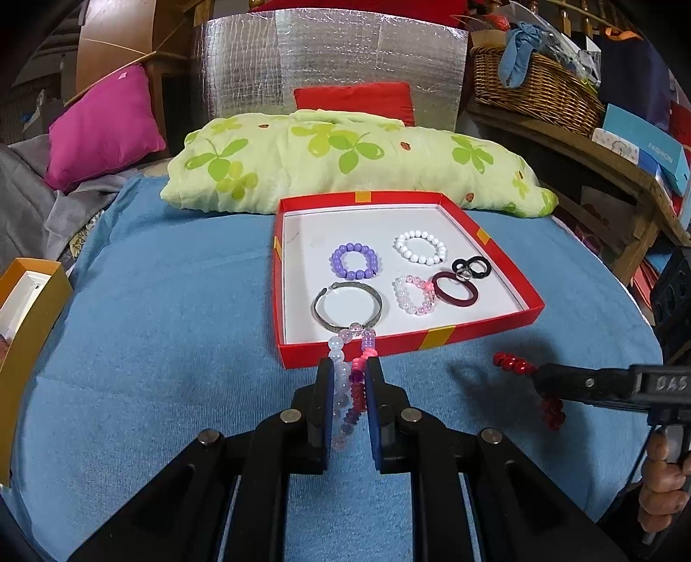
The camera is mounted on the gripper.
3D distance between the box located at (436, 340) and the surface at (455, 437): 14.3 centimeters
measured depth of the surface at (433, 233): 35.2 centimeters
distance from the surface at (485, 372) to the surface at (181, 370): 26.2 centimeters
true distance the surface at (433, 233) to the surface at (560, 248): 30.0 centimeters
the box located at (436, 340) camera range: 20.9 centimeters
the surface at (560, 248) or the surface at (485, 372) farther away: The surface at (560, 248)
